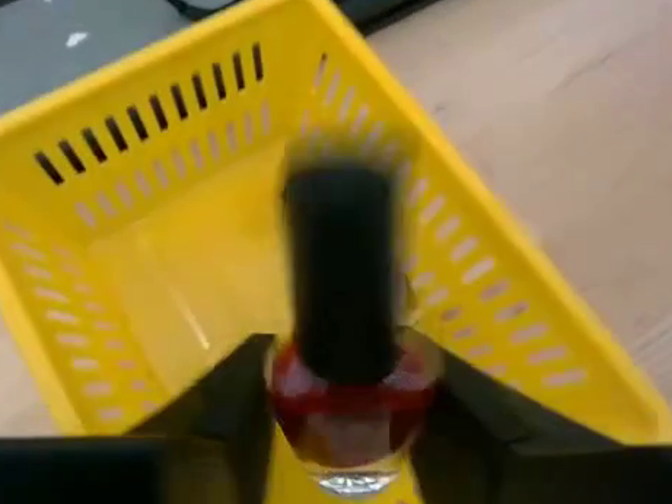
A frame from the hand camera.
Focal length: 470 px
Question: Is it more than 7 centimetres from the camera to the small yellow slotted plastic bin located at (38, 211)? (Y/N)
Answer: Y

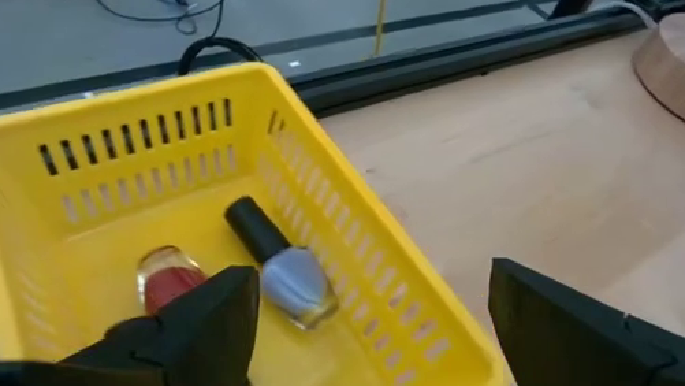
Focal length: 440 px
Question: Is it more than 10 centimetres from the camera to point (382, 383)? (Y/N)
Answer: Y

